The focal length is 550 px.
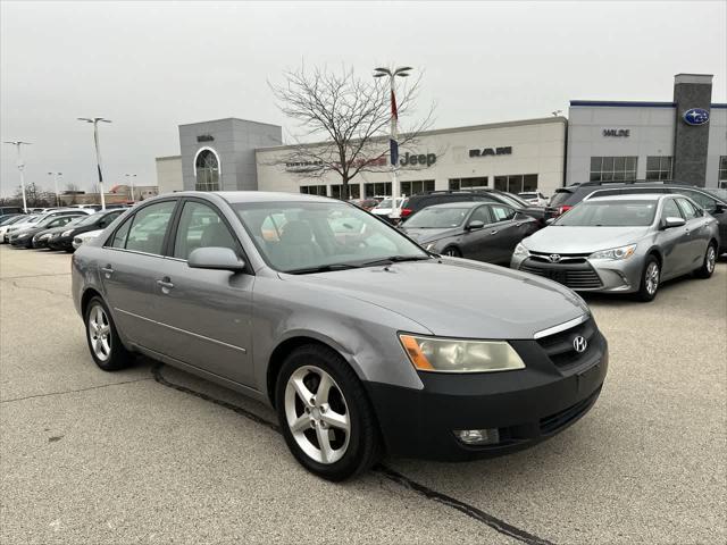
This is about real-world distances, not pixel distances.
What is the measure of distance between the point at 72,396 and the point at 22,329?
3.11m

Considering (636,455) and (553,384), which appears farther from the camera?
(636,455)

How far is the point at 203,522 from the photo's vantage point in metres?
2.54

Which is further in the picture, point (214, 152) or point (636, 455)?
point (214, 152)

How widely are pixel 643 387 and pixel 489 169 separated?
43.3 meters

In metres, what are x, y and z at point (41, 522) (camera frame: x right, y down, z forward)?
(-1.51, 1.18, 2.57)

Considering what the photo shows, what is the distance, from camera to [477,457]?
2525 millimetres

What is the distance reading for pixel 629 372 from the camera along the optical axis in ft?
14.8

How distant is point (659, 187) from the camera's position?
11.9 meters

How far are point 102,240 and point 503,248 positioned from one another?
7749 mm

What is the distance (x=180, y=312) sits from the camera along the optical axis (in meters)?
3.75

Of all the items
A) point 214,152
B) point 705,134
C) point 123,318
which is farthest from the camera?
point 214,152

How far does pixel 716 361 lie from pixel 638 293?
2623 mm

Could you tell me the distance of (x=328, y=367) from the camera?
2.73 m

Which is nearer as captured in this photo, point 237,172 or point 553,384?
point 553,384

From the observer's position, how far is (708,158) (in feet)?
140

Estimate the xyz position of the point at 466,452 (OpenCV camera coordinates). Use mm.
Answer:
(472, 826, 2512)

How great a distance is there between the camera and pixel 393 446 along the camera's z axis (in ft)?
8.50

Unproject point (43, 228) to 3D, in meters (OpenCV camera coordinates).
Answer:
(-13.76, -1.88, 23.56)

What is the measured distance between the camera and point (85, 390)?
14.4 ft

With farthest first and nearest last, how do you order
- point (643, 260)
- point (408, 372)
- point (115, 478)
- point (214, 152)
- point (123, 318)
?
point (214, 152) > point (643, 260) > point (123, 318) > point (115, 478) > point (408, 372)

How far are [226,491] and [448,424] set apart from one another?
48.2 inches

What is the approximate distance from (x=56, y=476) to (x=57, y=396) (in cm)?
145
